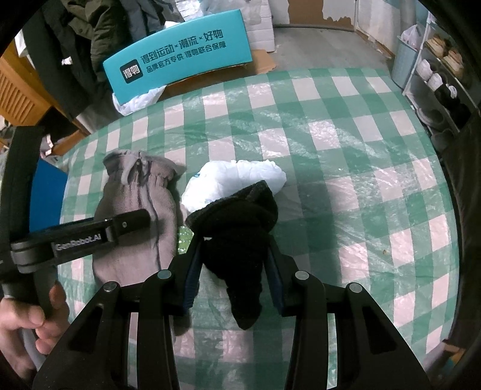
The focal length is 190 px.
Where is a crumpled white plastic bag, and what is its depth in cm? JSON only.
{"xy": [234, 177], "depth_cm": 15.5}
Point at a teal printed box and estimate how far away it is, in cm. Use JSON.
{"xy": [177, 69], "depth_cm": 33.2}
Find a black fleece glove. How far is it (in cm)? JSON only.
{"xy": [237, 227], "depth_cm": 9.9}
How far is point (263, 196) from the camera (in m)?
0.115
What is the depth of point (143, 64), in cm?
30.6
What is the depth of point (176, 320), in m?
0.153
